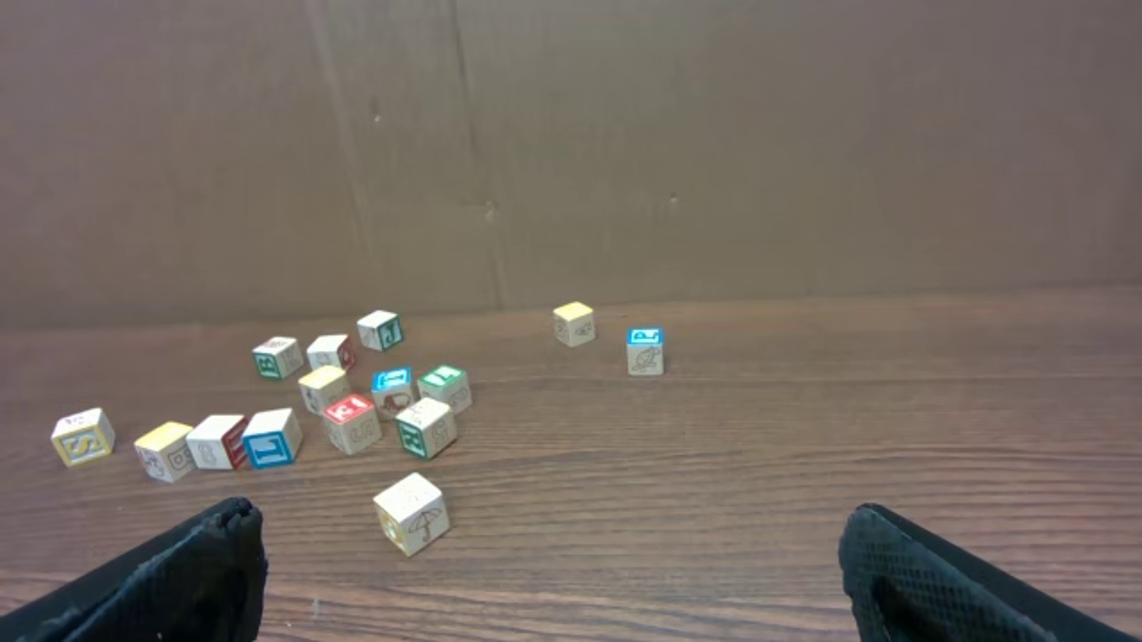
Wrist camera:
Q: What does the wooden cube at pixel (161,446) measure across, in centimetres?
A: That'd be about 3.4 centimeters.
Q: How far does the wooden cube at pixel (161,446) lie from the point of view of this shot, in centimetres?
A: About 41.9 centimeters.
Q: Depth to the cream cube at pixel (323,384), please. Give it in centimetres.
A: Roughly 47.9 centimeters.
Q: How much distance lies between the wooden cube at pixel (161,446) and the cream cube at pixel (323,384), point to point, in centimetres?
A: Estimated: 11.9 centimeters.
